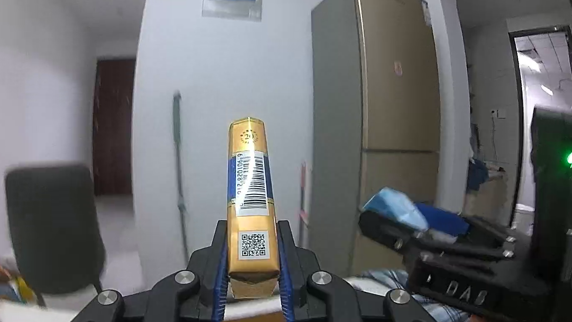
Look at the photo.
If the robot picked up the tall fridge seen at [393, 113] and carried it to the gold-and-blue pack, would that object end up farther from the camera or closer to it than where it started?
Closer
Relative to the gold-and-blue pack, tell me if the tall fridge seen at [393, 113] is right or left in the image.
Right
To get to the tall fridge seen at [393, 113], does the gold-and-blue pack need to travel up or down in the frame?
Up
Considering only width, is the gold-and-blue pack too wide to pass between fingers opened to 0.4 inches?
Yes
